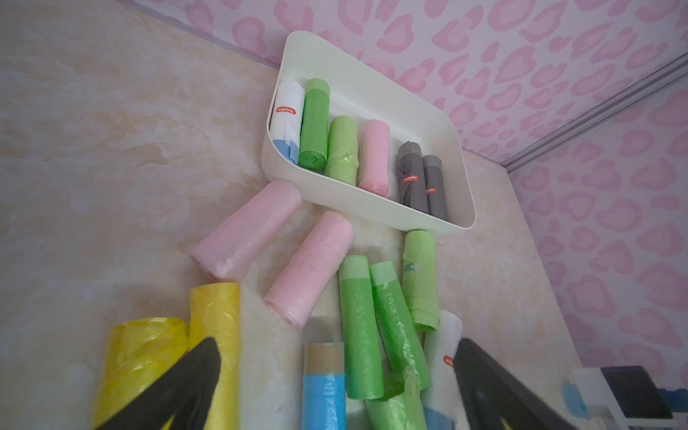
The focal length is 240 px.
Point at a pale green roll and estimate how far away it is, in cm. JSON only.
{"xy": [342, 142], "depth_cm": 36.5}
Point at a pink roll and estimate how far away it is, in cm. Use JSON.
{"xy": [292, 296], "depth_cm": 24.6}
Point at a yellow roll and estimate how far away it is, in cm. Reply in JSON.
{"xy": [216, 299], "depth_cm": 21.4}
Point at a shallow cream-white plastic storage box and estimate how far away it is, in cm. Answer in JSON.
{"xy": [366, 97], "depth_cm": 46.5}
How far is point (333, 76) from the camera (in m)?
0.430
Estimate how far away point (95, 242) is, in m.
0.226
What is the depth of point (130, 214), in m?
0.248
